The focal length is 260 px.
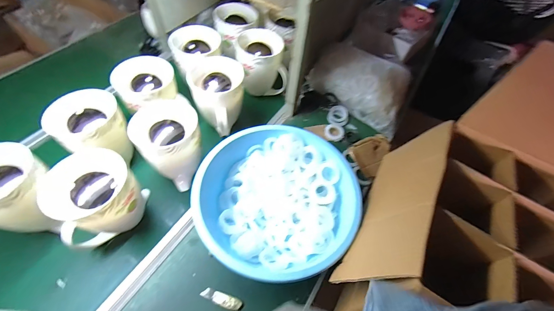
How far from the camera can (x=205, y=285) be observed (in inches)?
23.03

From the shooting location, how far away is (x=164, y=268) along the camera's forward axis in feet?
1.960

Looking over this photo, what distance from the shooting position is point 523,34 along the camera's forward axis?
53.40 inches

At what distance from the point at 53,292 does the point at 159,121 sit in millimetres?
439

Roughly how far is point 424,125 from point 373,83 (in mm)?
425

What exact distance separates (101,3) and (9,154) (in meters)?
1.419

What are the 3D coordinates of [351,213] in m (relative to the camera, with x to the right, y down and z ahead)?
(0.167, 0.131, 0.580)

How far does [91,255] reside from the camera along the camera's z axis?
0.610 meters

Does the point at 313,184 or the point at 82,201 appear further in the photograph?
the point at 313,184

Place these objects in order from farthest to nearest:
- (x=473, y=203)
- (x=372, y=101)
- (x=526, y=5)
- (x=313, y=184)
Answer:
(x=526, y=5)
(x=372, y=101)
(x=313, y=184)
(x=473, y=203)

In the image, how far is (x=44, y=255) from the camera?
59.4 centimetres

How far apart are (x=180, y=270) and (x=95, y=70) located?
983 millimetres

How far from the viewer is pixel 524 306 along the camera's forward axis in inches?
9.77

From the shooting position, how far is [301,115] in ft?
3.013

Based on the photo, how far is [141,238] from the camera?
26.27 inches

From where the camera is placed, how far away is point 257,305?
0.559m

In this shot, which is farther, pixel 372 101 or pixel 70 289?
pixel 372 101

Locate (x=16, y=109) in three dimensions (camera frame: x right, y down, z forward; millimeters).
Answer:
(-957, -169, 944)

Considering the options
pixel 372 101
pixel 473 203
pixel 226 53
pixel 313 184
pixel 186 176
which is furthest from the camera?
pixel 226 53

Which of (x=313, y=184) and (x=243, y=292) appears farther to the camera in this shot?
(x=313, y=184)

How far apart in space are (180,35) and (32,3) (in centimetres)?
133.7

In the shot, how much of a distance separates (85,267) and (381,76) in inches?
38.41

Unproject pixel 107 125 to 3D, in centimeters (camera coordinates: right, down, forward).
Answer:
(-39.6, -6.9, 60.1)
